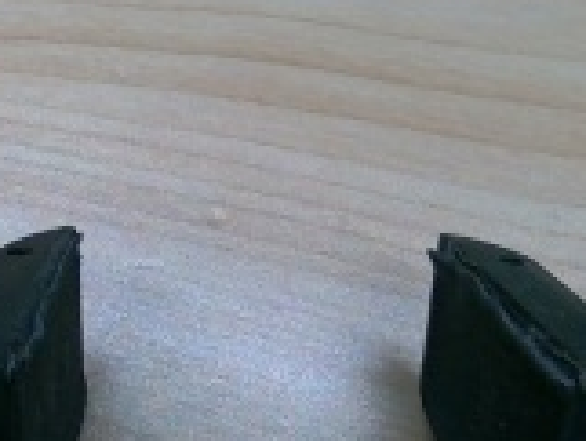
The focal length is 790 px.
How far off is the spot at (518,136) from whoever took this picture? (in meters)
0.138 meters

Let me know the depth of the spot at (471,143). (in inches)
5.4 inches

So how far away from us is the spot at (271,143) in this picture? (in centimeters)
13.1 centimeters

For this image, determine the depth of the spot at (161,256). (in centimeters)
11.8 centimeters

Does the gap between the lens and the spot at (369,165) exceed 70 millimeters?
yes

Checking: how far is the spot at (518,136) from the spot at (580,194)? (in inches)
0.5 inches

